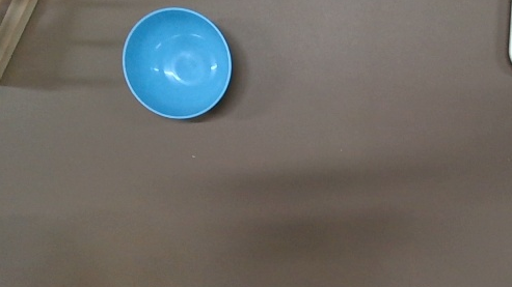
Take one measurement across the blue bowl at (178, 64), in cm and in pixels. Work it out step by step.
Physical span ≈ 13.6 cm
Edges: (177, 7), (177, 119)
Apparent span = 119 − 7 = 112 px
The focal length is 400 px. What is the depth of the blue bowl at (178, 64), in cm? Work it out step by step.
Distance from the camera = focal length × physical span / apparent span = 400 × 13.6 / 112 = 48.6 cm
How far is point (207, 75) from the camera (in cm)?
53.0
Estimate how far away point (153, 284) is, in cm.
58.3
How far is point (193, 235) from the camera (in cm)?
57.2
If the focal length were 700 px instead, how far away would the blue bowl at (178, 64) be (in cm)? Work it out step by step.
Distance from the camera = focal length × physical span / apparent span = 700 × 13.6 / 112 = 85.0 cm
